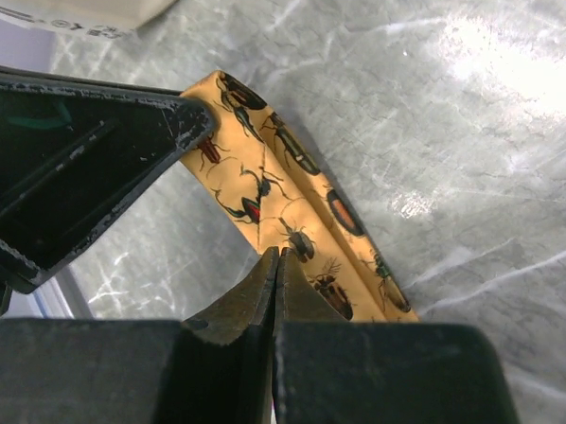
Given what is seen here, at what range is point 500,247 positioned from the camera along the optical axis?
124mm

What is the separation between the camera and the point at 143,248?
278 millimetres

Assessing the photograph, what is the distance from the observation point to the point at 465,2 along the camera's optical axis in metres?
0.122

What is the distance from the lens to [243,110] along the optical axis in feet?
0.485

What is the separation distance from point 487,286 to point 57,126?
153 millimetres

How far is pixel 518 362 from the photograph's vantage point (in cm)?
12.5

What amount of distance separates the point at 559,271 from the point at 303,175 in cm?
9.3

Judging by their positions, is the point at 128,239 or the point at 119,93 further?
the point at 128,239

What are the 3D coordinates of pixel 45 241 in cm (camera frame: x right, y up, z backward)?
(-7.5, -0.9, -11.9)

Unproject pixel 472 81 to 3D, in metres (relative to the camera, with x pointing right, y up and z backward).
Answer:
(0.064, 0.044, -0.124)

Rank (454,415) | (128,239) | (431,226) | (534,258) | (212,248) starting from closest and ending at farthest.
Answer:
(454,415) < (534,258) < (431,226) < (212,248) < (128,239)

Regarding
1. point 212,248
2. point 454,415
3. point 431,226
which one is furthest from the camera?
point 212,248

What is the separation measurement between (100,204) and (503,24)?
0.146 meters

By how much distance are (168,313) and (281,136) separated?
175 mm

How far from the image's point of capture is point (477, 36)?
0.121 meters

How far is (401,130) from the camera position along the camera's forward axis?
141 mm

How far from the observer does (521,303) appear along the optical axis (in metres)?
0.123

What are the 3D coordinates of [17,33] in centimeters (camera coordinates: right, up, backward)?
(-23.7, 16.0, -33.6)

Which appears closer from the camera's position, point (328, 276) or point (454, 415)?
point (454, 415)

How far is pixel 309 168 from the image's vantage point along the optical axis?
0.496 feet

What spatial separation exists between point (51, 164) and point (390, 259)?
0.416ft

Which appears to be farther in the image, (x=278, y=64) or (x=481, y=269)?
(x=278, y=64)
